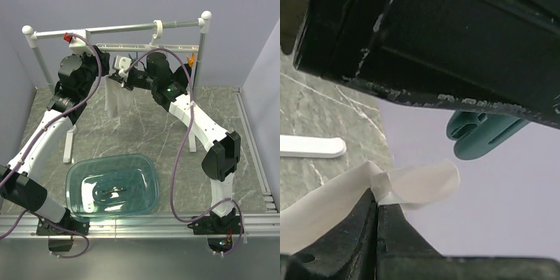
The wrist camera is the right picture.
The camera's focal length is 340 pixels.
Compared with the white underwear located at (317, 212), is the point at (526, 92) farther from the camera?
No.
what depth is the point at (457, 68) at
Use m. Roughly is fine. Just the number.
0.08
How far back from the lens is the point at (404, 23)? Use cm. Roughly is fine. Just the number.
6
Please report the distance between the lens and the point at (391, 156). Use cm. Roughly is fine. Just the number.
68
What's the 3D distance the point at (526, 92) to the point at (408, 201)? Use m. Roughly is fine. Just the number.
0.07
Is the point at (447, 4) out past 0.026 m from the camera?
Yes.
